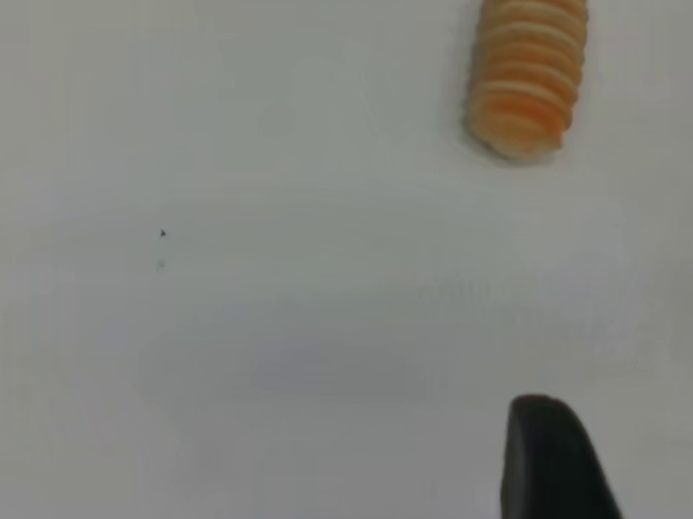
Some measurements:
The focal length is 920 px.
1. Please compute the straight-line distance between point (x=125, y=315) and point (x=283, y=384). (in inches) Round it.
Just about 4 inches.
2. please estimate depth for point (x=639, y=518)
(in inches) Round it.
17 inches from the camera.
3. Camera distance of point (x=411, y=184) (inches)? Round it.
It's roughly 21 inches from the lens.
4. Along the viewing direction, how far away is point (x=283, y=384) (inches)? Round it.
18 inches or so.
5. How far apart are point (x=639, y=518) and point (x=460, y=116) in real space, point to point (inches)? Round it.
approx 10 inches
